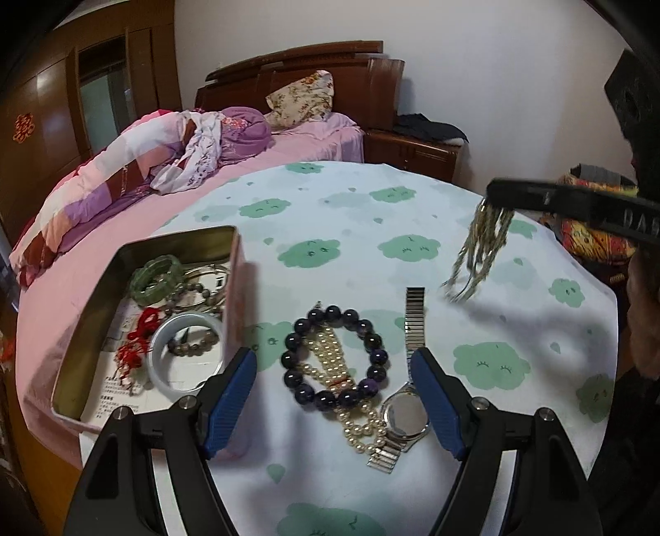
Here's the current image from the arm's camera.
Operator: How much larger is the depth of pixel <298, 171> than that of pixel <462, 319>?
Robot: 194mm behind.
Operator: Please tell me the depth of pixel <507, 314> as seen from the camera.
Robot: Close to 188mm.
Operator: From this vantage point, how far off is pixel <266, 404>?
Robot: About 151mm from the camera.
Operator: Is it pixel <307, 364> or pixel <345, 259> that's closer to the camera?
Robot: It looks like pixel <307, 364> is nearer.
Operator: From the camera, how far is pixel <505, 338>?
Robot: The camera is 171mm from pixel <505, 338>.
